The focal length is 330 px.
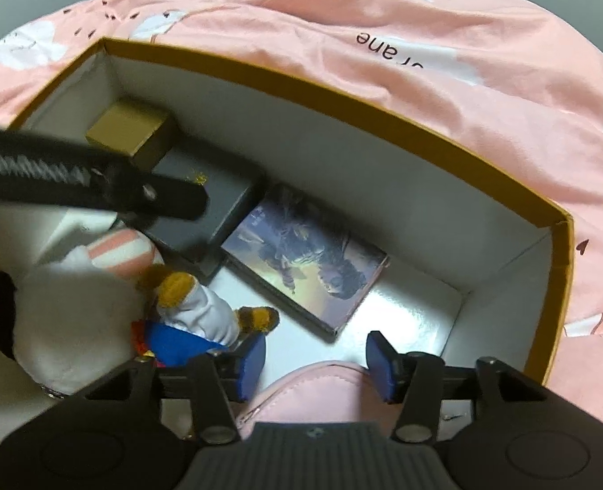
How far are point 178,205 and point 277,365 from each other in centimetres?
10.8

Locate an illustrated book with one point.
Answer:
(309, 262)

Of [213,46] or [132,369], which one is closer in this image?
[132,369]

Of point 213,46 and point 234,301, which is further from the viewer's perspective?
point 213,46

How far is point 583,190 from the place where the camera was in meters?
0.217

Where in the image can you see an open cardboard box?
(367,106)

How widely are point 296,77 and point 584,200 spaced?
0.907 ft

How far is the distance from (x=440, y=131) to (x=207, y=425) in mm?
252

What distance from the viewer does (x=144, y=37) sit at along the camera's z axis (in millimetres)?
263

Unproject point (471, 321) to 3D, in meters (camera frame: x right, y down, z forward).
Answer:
(0.096, 0.043, 0.168)

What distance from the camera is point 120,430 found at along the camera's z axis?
5.1cm

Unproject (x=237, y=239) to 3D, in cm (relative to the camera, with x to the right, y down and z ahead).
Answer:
(-3.8, -0.3, 19.7)

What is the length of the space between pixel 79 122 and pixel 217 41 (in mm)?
152

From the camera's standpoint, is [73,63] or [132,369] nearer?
[132,369]

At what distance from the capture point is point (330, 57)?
0.931ft

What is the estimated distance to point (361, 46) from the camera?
0.315m

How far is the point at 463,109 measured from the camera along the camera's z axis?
229 mm

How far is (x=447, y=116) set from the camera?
9.17 inches

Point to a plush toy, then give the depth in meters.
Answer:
(189, 311), 0.153 meters

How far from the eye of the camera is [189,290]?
15.1 centimetres
